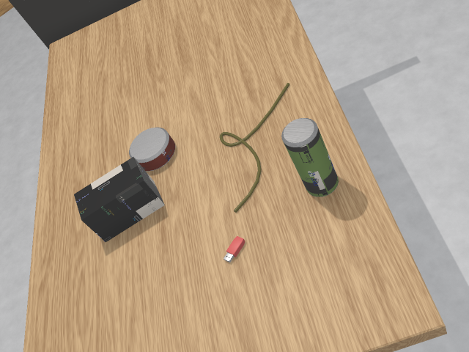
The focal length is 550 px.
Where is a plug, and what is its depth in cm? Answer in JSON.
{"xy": [234, 248], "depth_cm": 85.0}
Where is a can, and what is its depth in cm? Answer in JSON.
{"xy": [310, 157], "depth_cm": 78.0}
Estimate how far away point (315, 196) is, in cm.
85.6
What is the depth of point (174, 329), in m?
0.816
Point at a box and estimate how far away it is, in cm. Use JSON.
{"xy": [118, 199], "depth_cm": 92.2}
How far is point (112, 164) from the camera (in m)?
1.094
